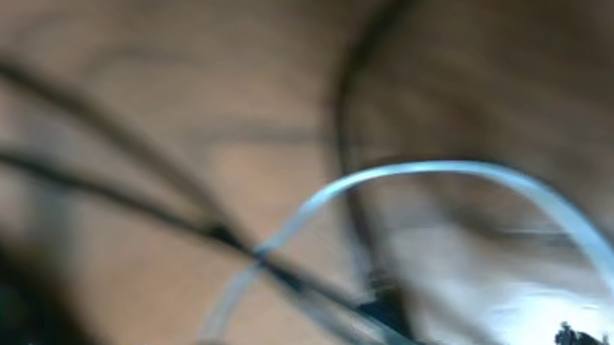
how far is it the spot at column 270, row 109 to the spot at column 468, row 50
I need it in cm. 8.6 centimetres
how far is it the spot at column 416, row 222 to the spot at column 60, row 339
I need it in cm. 28.4 centimetres
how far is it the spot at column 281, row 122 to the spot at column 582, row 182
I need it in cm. 11.3 centimetres
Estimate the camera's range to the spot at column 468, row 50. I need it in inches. 6.0 inches
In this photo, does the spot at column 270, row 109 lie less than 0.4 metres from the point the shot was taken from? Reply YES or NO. YES
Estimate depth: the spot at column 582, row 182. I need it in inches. 5.2 inches
